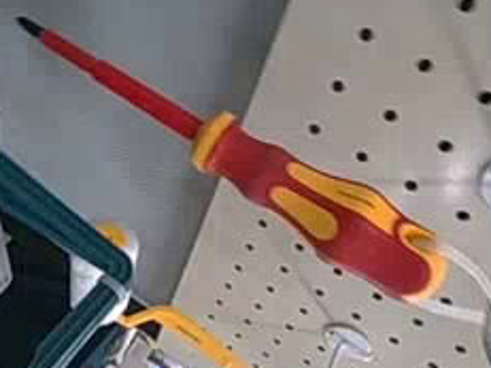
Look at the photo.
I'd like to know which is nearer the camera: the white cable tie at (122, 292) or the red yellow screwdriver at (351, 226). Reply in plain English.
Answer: From the camera's viewpoint, the closer of the white cable tie at (122, 292) and the red yellow screwdriver at (351, 226) is the red yellow screwdriver.
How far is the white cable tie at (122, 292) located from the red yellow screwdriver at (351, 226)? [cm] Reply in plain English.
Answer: As the crow flies, the white cable tie at (122, 292) to the red yellow screwdriver at (351, 226) is 12.7 centimetres.
